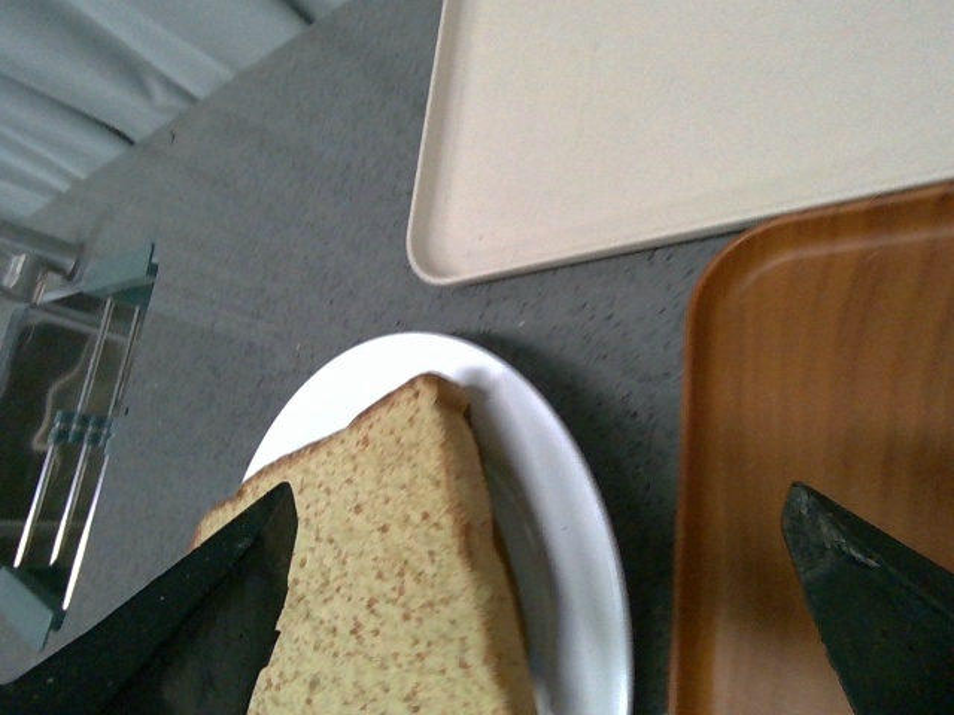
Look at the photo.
**The orange-brown wood-grain tray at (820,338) is on the left or the right of the end effector?**
Confirmed: right.

**How far back from the lens is the orange-brown wood-grain tray?**
Its depth is about 17.0 centimetres.

